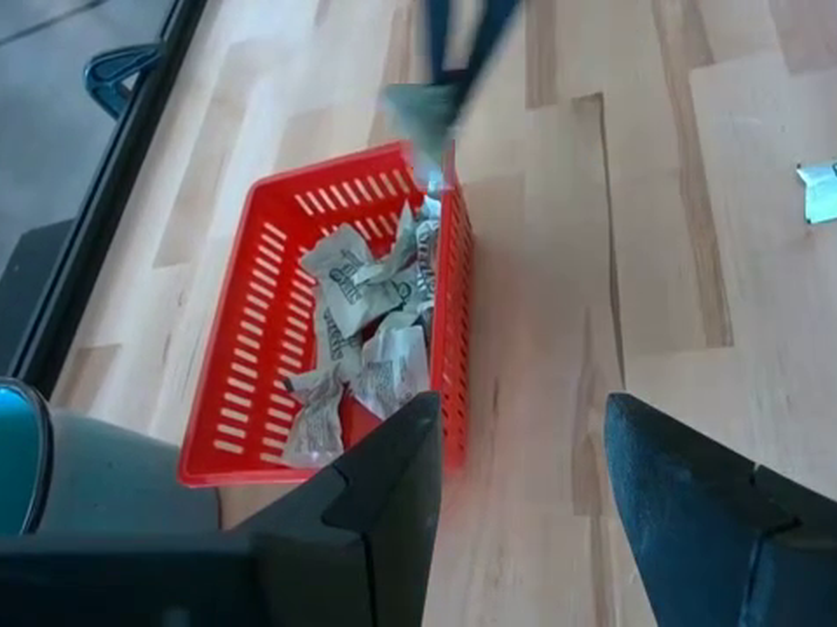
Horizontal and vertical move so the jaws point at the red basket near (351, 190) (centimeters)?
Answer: Just 7.2cm to the left and 2.0cm up.
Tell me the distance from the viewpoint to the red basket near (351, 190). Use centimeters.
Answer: Depth: 28.0cm.
